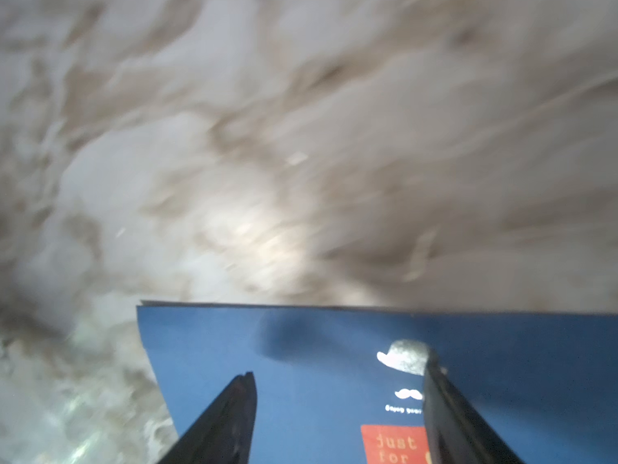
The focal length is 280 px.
[INFO] the navy envelope left/right from fingers (cm; count right as positive): 7.4
